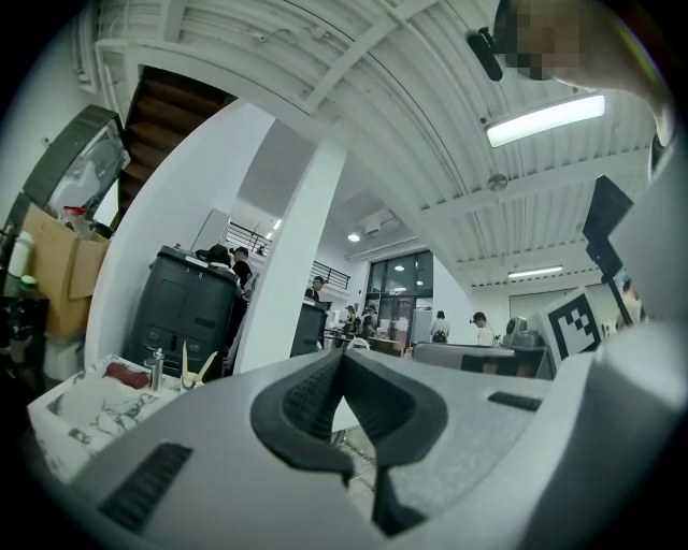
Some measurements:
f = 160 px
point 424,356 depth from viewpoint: 0.15 m
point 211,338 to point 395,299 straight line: 5.93 m
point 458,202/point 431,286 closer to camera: Point 458,202
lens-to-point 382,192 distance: 1.65 m
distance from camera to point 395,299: 5.97 m
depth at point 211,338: 0.72 m
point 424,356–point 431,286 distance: 5.87 m
